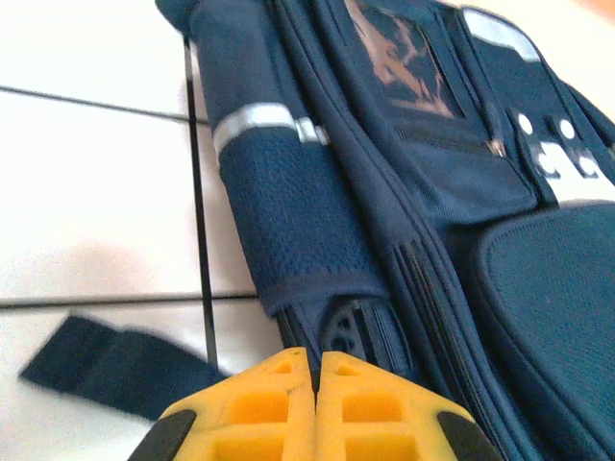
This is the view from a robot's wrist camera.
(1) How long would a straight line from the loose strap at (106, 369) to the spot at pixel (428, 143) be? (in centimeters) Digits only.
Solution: 18
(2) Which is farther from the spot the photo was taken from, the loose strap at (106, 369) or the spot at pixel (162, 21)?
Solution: spot at pixel (162, 21)
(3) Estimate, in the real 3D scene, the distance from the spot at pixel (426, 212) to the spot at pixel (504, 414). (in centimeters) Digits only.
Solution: 8
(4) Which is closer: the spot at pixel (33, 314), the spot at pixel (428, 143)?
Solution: spot at pixel (33, 314)
